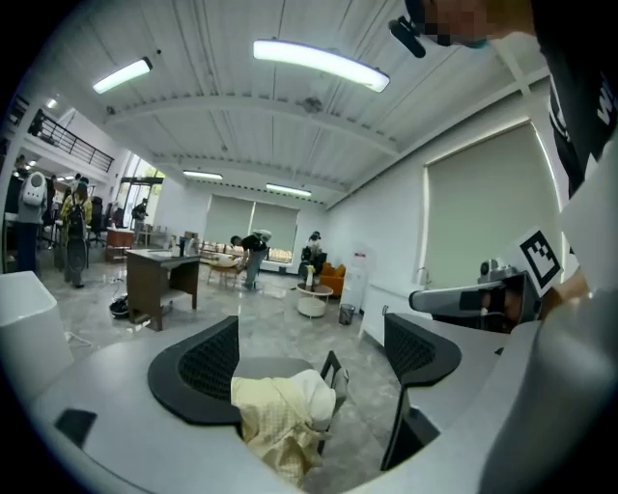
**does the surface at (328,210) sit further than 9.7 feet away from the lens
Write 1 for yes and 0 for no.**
1

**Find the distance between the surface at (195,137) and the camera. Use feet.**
6.7 feet.

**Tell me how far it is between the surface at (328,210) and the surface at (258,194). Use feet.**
8.1 feet.

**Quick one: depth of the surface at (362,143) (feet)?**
6.7 feet.

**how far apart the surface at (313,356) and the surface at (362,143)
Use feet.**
9.9 feet.

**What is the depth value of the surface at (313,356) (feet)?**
4.1 feet.

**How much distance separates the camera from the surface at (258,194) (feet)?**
14.6 feet.

